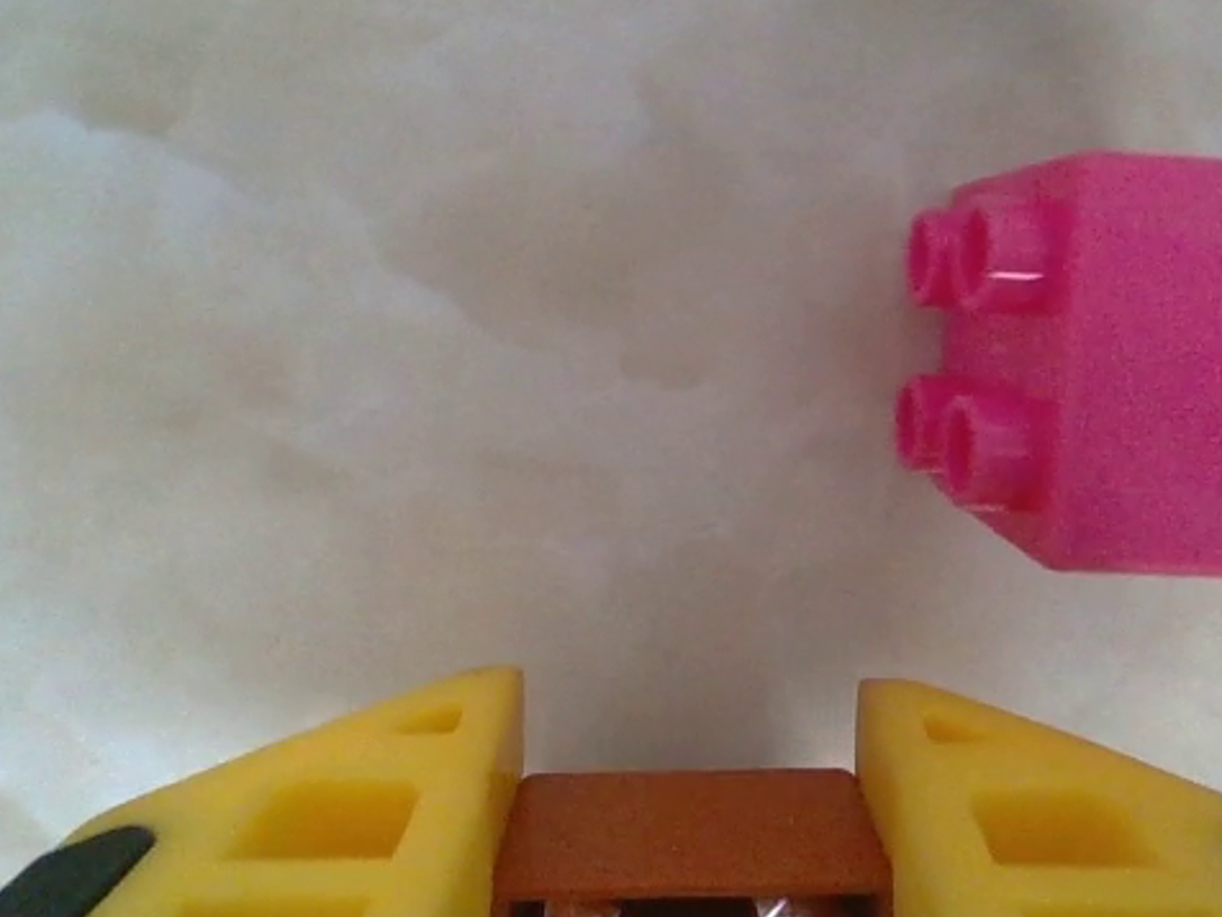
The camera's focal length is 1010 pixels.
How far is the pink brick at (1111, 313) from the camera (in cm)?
7.6
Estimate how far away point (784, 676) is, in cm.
10.8
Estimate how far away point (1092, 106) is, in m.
0.104
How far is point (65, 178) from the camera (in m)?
0.100
